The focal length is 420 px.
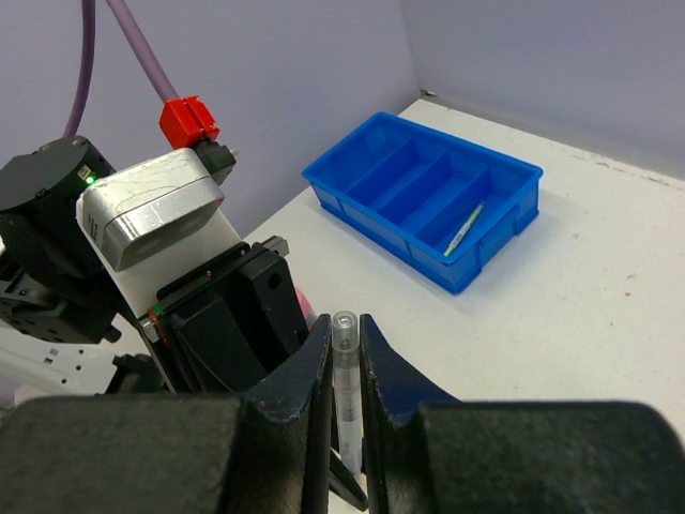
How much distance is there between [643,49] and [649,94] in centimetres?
6.3

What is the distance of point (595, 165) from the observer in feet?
2.121

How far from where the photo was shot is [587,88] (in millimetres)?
644

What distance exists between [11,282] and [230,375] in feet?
0.572

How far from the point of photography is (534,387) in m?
0.475

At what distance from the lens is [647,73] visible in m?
0.564

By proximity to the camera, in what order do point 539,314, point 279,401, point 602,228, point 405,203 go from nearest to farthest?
1. point 279,401
2. point 539,314
3. point 602,228
4. point 405,203

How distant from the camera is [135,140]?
651mm

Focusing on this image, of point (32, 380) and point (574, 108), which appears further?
point (574, 108)

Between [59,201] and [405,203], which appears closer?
[59,201]

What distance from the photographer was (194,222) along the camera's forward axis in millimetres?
164

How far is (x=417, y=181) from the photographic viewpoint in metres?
0.670

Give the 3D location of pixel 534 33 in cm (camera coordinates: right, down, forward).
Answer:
(28.8, -36.0, 65.2)

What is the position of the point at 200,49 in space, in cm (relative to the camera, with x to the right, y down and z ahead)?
(-23.4, -33.2, 64.9)

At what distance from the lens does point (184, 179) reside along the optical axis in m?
0.150

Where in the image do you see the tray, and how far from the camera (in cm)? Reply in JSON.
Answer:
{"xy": [428, 193], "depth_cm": 70.0}

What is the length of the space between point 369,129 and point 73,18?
18.21 inches

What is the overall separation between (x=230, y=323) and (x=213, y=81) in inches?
24.47
